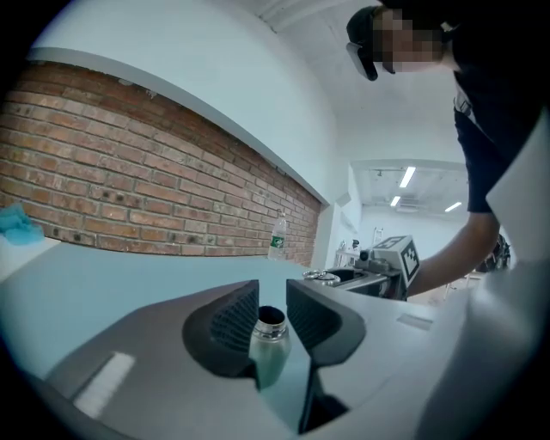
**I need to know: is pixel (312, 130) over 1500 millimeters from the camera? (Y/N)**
N

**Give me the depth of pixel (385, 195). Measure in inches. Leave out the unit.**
161.2

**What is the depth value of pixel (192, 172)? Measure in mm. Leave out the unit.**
505

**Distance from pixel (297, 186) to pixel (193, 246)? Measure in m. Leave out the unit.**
0.967

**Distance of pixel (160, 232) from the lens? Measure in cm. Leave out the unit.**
42.7

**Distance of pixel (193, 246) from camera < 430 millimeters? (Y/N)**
N

